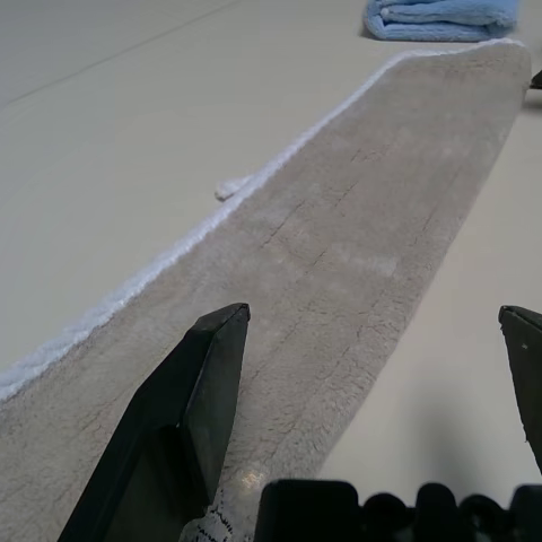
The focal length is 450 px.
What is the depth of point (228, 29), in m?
0.498
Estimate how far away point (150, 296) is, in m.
0.218
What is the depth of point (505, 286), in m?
0.216
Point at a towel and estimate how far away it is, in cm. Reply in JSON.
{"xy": [391, 19], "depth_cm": 46.2}
